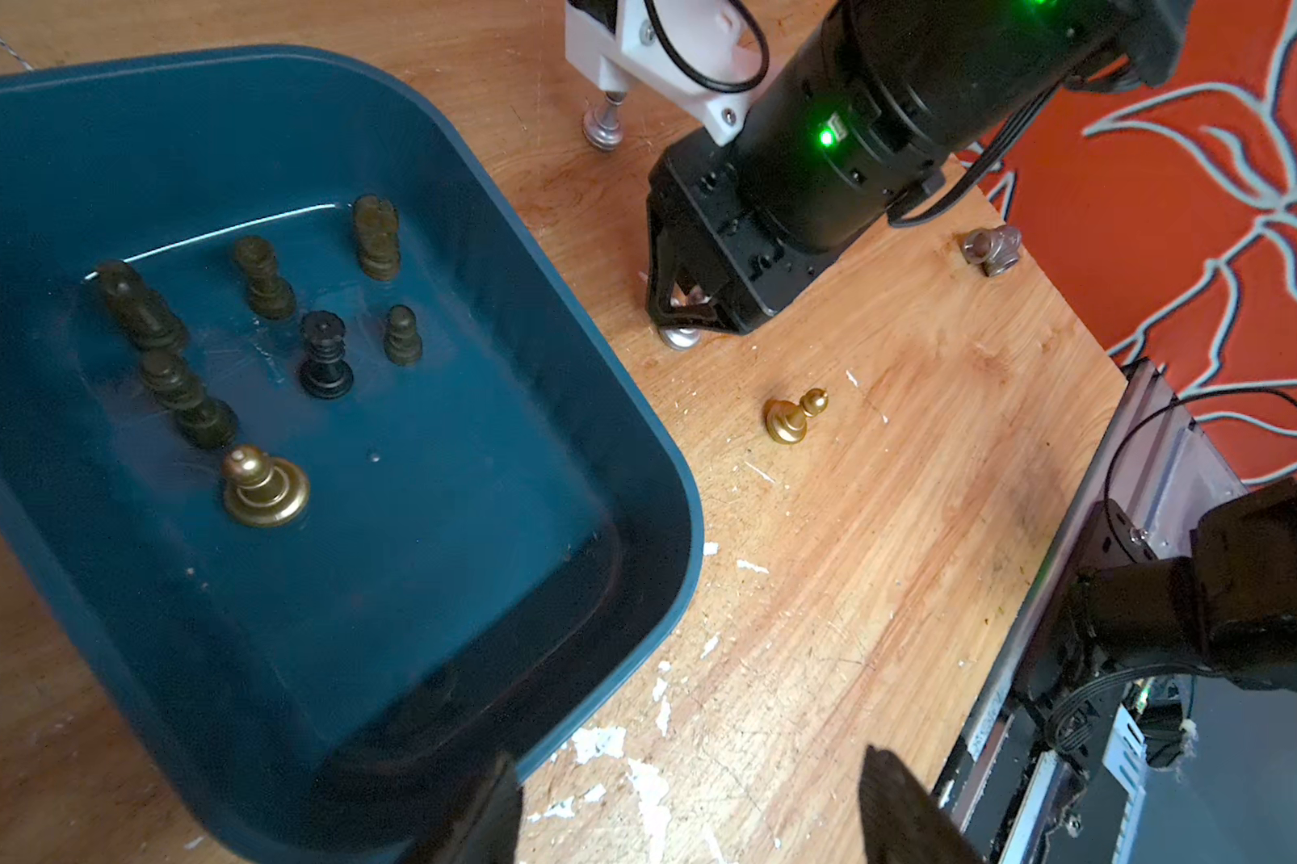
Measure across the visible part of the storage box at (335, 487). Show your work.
Physical size ≈ 24.2 cm
Opposite edges: (53, 70), (528, 771)
Size in pixels = sqrt((528 - 53)^2 + (771 - 70)^2) = 847 px
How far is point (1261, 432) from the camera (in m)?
0.526
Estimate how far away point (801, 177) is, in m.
0.181
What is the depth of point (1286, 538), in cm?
28.7
